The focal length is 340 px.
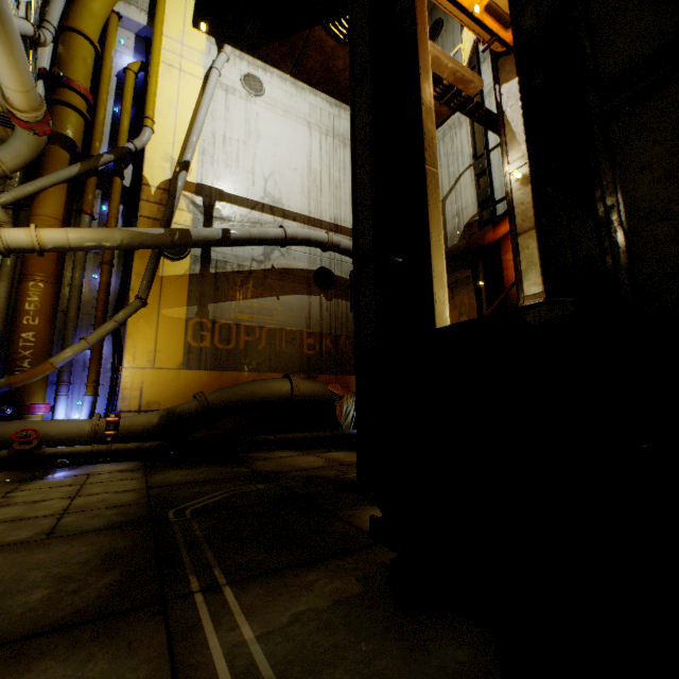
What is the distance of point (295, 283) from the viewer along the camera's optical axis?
1104 cm

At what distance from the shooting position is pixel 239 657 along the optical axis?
1.44 m

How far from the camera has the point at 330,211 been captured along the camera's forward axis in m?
12.2

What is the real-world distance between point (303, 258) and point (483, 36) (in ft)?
22.9

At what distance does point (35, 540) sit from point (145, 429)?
4809 mm

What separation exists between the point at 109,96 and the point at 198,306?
254 inches

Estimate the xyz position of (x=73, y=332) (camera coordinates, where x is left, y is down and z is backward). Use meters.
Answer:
(6.22, -0.16, -7.94)

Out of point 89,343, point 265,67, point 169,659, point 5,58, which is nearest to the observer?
point 169,659

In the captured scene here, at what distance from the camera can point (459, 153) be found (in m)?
12.1

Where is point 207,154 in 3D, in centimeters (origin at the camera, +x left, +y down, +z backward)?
(399, -559, -1025)

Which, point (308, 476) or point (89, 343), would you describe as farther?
point (89, 343)

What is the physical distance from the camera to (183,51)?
1039 centimetres

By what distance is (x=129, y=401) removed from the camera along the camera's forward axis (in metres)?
8.23

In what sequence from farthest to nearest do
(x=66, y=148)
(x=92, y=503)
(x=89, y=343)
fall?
(x=66, y=148) → (x=89, y=343) → (x=92, y=503)

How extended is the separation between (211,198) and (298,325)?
454cm

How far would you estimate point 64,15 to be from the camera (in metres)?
9.30

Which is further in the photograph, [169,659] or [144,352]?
[144,352]

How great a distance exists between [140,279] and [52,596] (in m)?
8.29

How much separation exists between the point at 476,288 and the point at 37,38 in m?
12.1

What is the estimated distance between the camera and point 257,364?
996 centimetres

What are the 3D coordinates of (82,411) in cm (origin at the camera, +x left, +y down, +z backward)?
(592, 165, -782)

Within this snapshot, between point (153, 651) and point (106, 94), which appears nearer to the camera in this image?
point (153, 651)

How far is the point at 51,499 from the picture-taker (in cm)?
392
